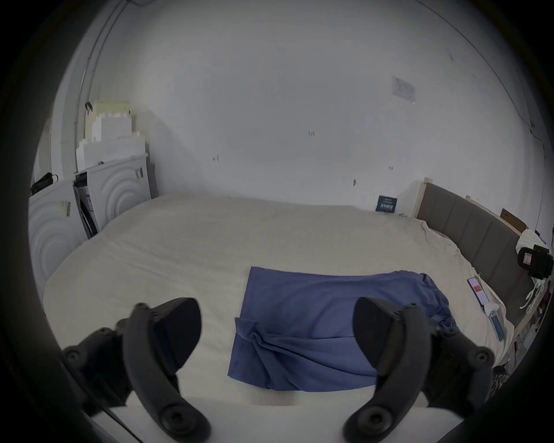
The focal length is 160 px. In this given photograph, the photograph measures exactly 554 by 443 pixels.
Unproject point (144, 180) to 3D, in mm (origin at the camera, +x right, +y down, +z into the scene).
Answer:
(-1052, -325, 984)

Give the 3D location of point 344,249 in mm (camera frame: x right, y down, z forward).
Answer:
(261, 107, 599)

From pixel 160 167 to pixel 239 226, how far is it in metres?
1.045

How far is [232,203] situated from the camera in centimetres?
98.7

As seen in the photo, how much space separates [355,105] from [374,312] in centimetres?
119.8

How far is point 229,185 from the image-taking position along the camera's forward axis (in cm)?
113.9

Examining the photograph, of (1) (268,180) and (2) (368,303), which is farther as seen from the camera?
(1) (268,180)

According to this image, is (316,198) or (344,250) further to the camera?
(316,198)

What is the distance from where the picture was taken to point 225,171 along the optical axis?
3.600ft

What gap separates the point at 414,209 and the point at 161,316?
153.2 cm

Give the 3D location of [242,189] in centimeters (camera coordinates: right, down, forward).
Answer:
(-25.1, -23.5, 114.2)

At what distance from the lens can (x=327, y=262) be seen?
0.526 meters

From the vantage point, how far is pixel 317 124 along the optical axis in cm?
90.9

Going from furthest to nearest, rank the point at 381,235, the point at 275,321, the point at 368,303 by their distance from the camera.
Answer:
the point at 381,235, the point at 275,321, the point at 368,303

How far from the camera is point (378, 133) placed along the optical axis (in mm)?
875

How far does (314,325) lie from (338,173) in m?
0.968

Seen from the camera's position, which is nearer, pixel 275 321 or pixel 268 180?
pixel 275 321

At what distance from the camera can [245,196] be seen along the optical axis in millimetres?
1161

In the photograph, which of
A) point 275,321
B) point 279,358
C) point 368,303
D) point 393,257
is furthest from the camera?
point 393,257

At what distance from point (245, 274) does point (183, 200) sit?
0.787 meters

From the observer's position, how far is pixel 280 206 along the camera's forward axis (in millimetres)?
997

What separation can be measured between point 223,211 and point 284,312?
2.115ft

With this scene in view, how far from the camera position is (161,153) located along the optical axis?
1.061 metres
